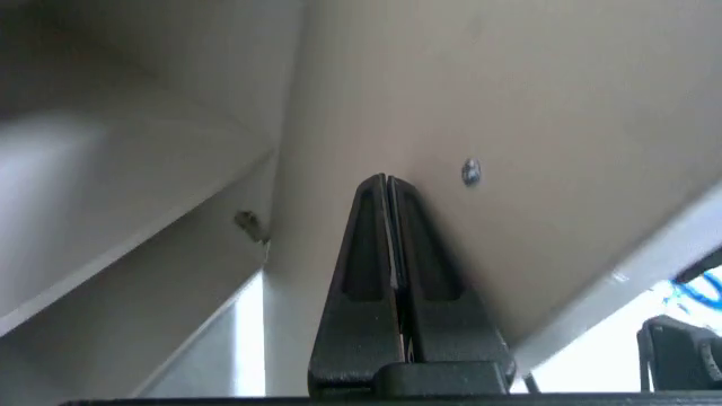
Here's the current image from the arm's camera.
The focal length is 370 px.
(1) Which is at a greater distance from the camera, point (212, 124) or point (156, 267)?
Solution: point (156, 267)
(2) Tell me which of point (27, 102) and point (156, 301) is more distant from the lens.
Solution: point (156, 301)
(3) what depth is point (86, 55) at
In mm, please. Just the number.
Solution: 485
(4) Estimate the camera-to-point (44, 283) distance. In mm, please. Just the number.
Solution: 274
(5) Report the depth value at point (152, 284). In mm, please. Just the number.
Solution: 548
